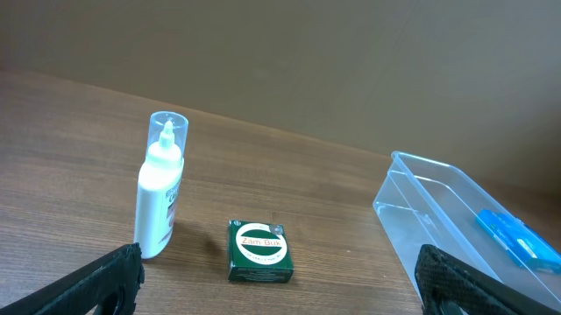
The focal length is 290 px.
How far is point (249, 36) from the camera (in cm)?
53.7
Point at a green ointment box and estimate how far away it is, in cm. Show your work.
Location: (259, 258)
Edges: (228, 251), (288, 251)
Span in the image = 288 − 228 = 60 px
Actual span ≈ 6.3 cm
Depth = focal length × actual span ÷ span in the image = 290 × 6.3 ÷ 60 = 30.4 cm
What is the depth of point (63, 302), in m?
0.062
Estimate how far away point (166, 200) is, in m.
0.239
